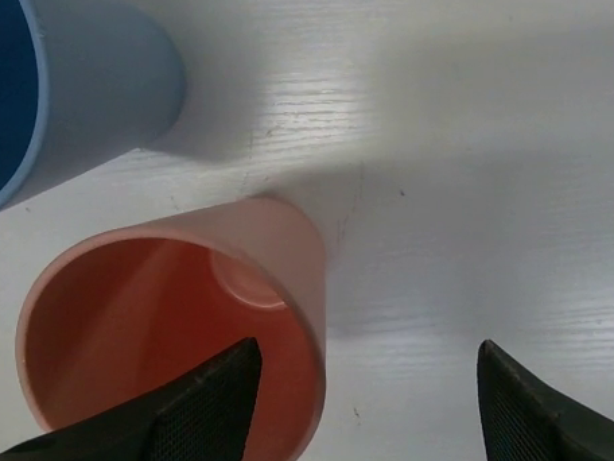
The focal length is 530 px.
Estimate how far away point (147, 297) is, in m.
0.203
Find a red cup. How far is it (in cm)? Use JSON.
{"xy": [173, 352], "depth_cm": 21.3}
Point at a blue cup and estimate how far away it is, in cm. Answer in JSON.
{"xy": [65, 81], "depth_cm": 13.1}
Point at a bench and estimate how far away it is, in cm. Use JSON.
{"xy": [563, 162], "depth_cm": 25.3}
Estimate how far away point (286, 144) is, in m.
0.251
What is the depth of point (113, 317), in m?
0.180
